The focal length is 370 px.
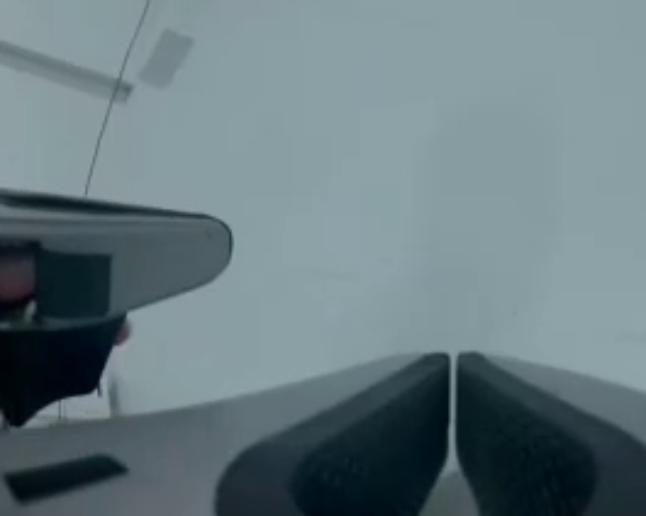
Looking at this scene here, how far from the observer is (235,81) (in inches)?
36.41

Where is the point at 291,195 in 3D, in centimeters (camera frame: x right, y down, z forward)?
(-6.7, -12.5, 77.1)

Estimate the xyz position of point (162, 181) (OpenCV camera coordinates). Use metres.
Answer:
(-0.501, -0.217, 1.149)

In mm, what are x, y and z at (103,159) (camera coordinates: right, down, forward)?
(-695, -271, 1125)

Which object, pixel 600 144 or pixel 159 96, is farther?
pixel 159 96

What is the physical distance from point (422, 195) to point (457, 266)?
0.419 feet

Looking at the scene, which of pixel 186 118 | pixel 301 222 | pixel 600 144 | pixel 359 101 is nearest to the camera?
pixel 600 144

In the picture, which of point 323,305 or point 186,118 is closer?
point 323,305

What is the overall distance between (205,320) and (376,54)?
743 millimetres

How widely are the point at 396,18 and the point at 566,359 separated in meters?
0.665

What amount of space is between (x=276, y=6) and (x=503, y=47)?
25.14 inches

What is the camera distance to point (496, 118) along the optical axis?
0.485m

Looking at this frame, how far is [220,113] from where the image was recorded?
95.6 cm

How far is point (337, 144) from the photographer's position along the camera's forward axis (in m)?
0.691

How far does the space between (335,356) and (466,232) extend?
0.340 meters

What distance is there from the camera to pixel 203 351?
98.8cm

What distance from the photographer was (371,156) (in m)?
0.640

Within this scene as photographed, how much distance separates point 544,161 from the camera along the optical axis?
0.441m

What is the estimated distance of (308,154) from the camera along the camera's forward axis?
741mm

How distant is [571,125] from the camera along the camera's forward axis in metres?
0.410

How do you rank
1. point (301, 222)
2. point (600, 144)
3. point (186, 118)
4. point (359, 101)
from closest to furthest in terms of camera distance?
point (600, 144) < point (359, 101) < point (301, 222) < point (186, 118)

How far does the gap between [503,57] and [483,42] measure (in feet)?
0.156

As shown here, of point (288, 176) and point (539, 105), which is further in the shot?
point (288, 176)
